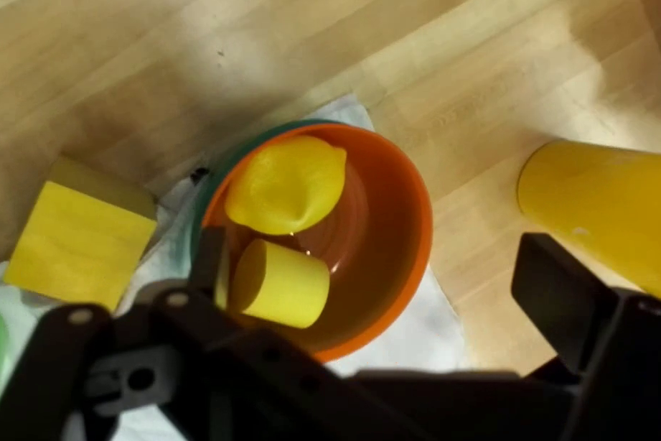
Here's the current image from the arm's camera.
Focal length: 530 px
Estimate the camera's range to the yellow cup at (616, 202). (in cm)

That's 28.7 centimetres.

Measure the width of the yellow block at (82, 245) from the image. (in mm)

Around 50 millimetres across.

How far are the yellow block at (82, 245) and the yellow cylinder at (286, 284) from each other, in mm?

approx 97 millimetres

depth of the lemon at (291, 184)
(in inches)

9.6 inches or so.

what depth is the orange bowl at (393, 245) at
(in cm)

Close to 29.7 centimetres.

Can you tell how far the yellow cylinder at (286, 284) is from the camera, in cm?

About 26.0 centimetres from the camera.

